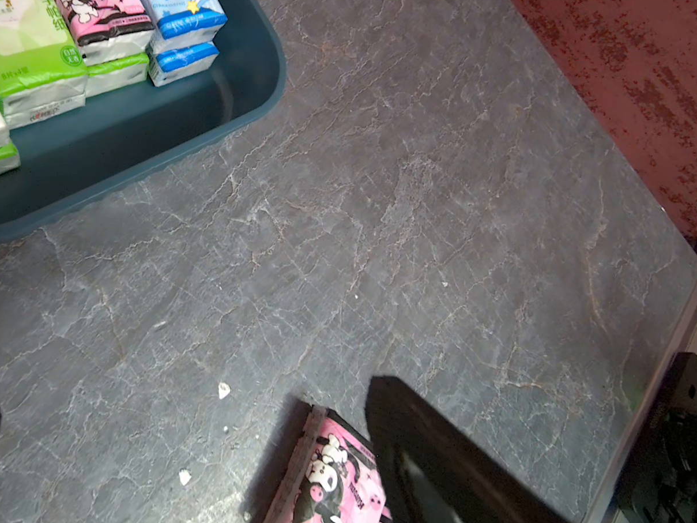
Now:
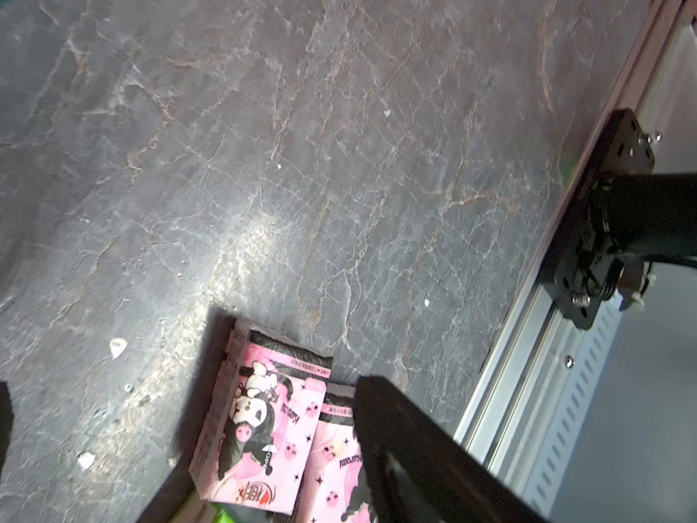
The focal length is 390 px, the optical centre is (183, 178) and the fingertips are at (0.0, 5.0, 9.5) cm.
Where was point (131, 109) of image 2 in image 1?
[259, 224]
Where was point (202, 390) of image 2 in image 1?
[278, 460]
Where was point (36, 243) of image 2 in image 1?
[187, 291]
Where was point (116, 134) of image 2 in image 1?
[248, 237]
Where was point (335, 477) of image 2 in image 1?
out of view
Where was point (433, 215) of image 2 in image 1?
[490, 386]
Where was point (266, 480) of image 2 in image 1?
out of view
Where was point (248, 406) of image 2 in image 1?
[322, 470]
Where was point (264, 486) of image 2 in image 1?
out of view
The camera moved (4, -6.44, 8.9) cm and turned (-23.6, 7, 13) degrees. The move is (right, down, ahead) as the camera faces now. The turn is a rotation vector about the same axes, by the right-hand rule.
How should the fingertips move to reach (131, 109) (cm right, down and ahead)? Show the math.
In image 1: (259, 224)
Lens distortion: small
Without the rotation = (259, 224) rotated by (23.6, -7, -13) degrees = (202, 48)
Parallax in x = 202 − 131 = 71 px
Pixels from centre = 202 − 183 = 19 px
Depth = (focal length × move right − pixels from centre × move ahead) / parallax = (390 × 4 − 19 × 8.9) / 71 = (1560 − 169.1) / 71 = 1390.9 / 71 = 19.6 cm
Right of the camera ≈ -2.6 cm
Down from the camera ≈ -3.3 cm
From the fingertips = (right, down, depth) − fingertips = (-2.6, -3.3, 19.6) − (0.0, 5.0, 9.5) = (-2.6, -8.3, 10.1) cm
Between the fingers? no
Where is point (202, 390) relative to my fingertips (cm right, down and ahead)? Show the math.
In image 1: (278, 460)
Lens distortion: small
Without the rotation = (278, 460) rotated by (23.6, -7, -13) degrees = (251, 243)
Parallax in y = 243 − 390 = -147 px
Pixels from centre = 243 − 178 = 65 px
Depth = (focal length × move down − pixels from centre × move ahead) / parallax = (390 × (-6.44) − 65 × 8.9) / (-147) = (-2511.6 − 578.5) / (-147) = -3090.1 / (-147) = 21.0 cm
Right of the camera ≈ 1.0 cm
Down from the camera ≈ 10.7 cm
From the fingertips = (right, down, depth) − fingertips = (1.0, 10.7, 21.0) − (0.0, 5.0, 9.5) = (1.0, 5.7, 11.5) cm
Between the fingers? no
